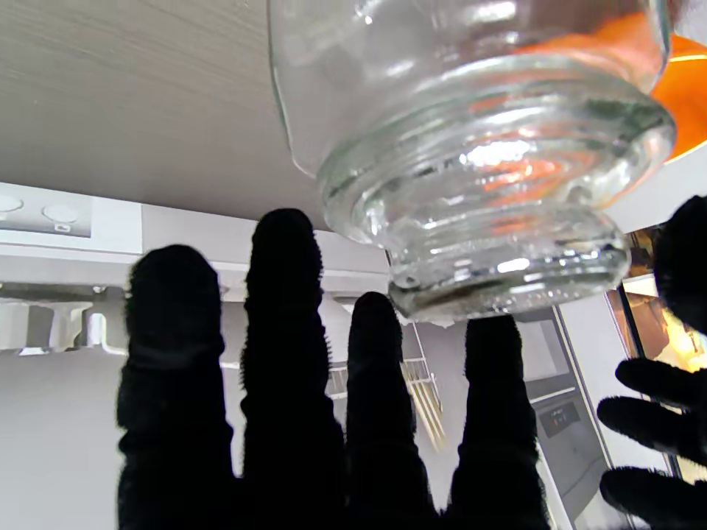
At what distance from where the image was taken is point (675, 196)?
0.57 meters

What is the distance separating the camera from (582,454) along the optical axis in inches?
32.30

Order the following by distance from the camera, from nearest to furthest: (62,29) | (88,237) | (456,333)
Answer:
(62,29) → (88,237) → (456,333)

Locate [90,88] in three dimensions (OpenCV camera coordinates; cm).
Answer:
(-16.6, -11.1, 25.3)

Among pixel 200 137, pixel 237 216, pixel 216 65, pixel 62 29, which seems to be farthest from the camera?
pixel 237 216

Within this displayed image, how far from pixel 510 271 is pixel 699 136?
31.2 centimetres

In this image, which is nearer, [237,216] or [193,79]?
[193,79]

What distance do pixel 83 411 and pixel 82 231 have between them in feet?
0.53

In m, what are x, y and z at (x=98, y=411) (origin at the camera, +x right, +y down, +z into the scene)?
(-0.196, 0.113, 0.311)

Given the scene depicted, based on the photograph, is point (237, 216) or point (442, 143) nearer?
point (442, 143)

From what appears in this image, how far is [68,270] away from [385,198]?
1.148ft

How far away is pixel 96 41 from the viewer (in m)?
0.22

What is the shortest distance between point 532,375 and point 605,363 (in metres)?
0.36

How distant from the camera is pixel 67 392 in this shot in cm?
30.7

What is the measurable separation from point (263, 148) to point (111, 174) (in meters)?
0.14

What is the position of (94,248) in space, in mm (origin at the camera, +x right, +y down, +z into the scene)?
(-236, -15, 368)

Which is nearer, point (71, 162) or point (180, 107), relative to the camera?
point (180, 107)

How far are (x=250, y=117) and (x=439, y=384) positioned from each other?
445 mm

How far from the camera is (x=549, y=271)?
0.10 metres

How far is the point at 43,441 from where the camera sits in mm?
286

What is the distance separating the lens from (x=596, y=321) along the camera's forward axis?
3.587 feet

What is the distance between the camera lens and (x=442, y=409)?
0.56 metres

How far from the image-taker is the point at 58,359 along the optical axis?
1.030 feet
